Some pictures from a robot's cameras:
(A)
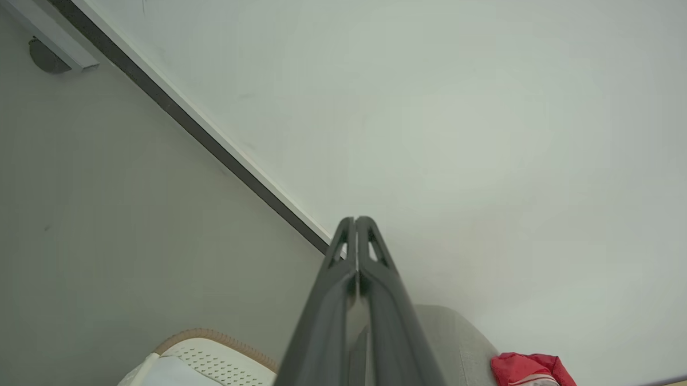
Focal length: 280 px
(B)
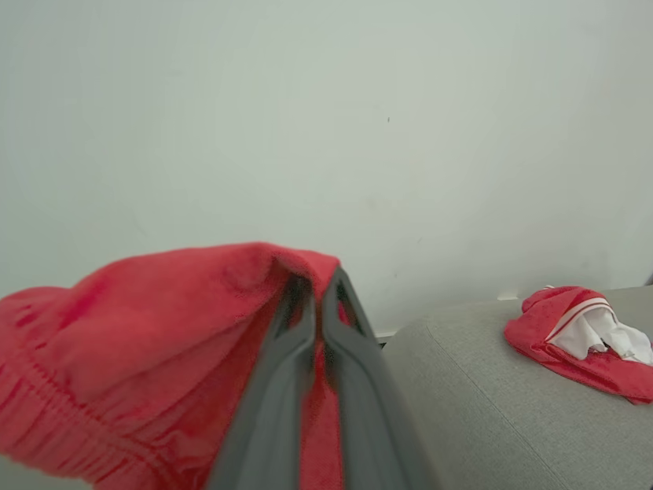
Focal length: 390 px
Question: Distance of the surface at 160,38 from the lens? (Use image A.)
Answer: About 23.5 inches.

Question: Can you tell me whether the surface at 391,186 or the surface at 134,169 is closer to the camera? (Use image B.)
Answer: It's the surface at 134,169.

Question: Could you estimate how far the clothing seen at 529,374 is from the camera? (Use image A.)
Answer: I'd estimate 21.2 inches.

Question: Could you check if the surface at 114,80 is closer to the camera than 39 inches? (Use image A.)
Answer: yes

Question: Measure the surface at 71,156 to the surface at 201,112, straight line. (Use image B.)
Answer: About 7.7 inches, straight-line.

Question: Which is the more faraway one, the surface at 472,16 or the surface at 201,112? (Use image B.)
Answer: It would be the surface at 472,16.

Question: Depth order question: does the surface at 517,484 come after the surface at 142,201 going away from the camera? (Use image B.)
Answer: no

